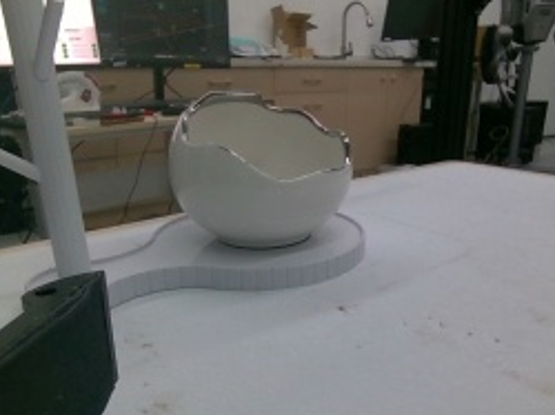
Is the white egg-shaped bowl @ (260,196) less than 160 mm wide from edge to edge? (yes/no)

Yes

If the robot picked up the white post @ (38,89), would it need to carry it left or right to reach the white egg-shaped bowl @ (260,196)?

Right

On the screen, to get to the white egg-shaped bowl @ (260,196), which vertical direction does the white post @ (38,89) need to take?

Down

